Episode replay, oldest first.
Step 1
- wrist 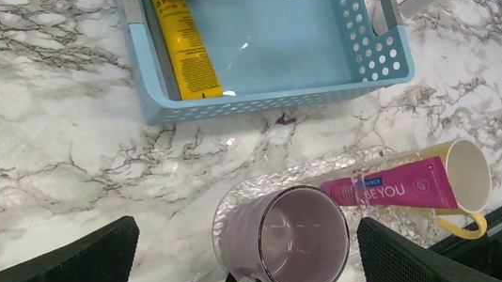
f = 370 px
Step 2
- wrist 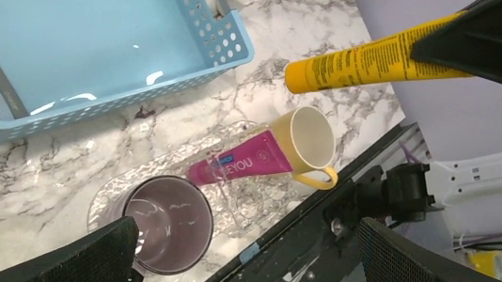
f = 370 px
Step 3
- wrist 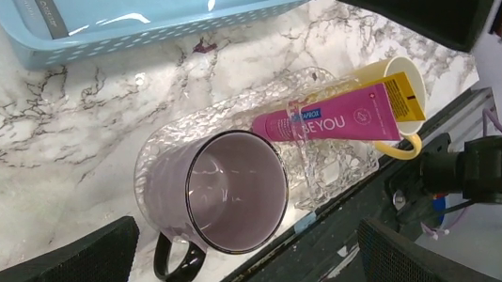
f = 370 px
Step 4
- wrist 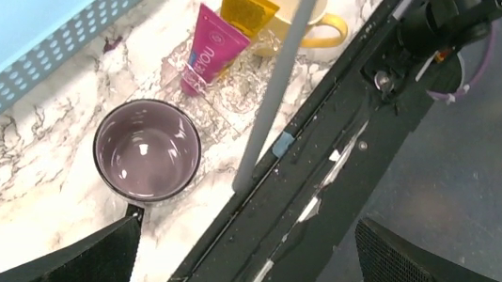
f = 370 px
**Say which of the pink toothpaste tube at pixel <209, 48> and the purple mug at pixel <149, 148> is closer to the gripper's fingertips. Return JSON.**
{"estimate": "pink toothpaste tube"}

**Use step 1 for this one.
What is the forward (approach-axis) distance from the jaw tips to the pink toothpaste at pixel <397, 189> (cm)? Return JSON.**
{"estimate_cm": 11.9}

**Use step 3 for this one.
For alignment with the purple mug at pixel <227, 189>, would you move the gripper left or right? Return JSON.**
{"estimate": "left"}

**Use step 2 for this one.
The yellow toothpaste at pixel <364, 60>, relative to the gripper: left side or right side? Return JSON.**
{"estimate": "right"}

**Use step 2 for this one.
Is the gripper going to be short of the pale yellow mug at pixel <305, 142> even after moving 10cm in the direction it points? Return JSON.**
{"estimate": true}

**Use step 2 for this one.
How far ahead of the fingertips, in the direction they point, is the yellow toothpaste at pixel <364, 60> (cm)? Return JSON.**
{"estimate_cm": 17.0}

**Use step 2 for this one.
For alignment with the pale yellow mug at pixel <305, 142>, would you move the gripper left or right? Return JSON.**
{"estimate": "right"}

